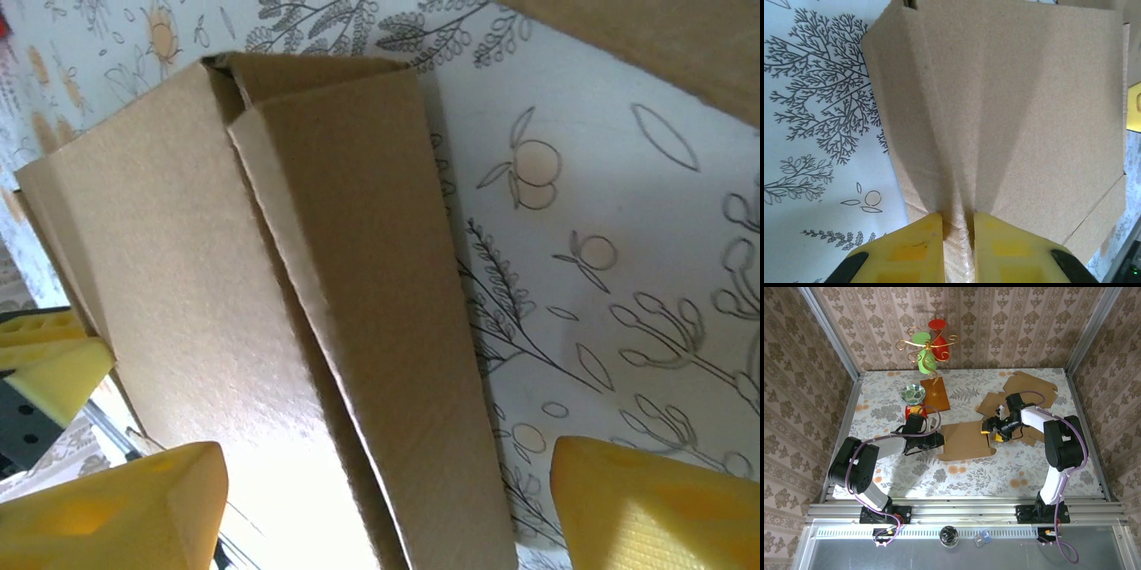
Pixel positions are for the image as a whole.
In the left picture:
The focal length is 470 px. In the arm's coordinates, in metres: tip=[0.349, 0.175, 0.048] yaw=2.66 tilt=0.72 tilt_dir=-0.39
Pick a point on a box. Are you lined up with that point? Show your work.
Box: pixel (321, 296)
Spot straight below the gripper: (389, 461)
Gap right in the picture ≈ -0.008 m
Gap up in the picture ≈ 0.039 m
Picture right, in the arm's axes = (cos(yaw), sin(yaw)) = (cos(2.66), sin(2.66)) = (-0.886, 0.463)
Picture up, in the arm's axes = (-sin(yaw), cos(yaw)) = (-0.463, -0.886)
Move = gap right × picture right + gap up × picture up = -0.008 × (-0.886, 0.463) + 0.039 × (-0.463, -0.886) = (-0.011, -0.038) m
Target = tip + move = (0.349, 0.175) + (-0.011, -0.038) = (0.338, 0.137) m
Length of the move = √((-0.011)² + (-0.038)²) = 0.040 m
Lined up (within 0.02 m)? 0.040 ≥ 0.02, so no
